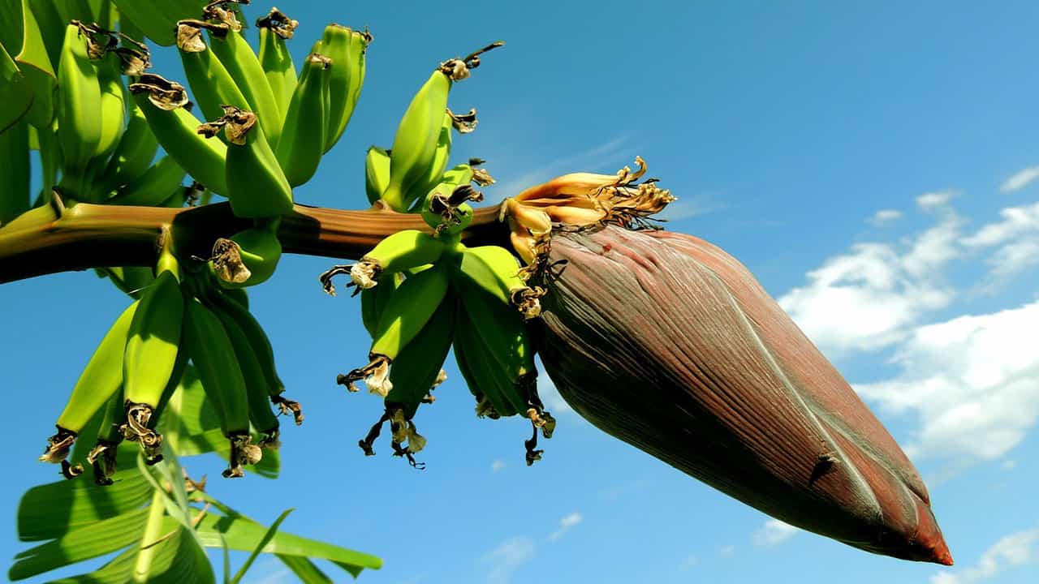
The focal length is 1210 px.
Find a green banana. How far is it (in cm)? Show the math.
Position in the image: (152, 354)
Edges: (145, 453), (169, 250)
Size in pixels = sqrt((169 - 145)^2 + (453 - 250)^2) = 204 px
Physical size: about 12.0 cm
Depth = focal length * physical size / size in pixels = 1210 * 12.0 / 204 = 71.2 cm
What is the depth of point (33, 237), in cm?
72.8
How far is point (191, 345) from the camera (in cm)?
74.4
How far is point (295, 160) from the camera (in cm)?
77.3
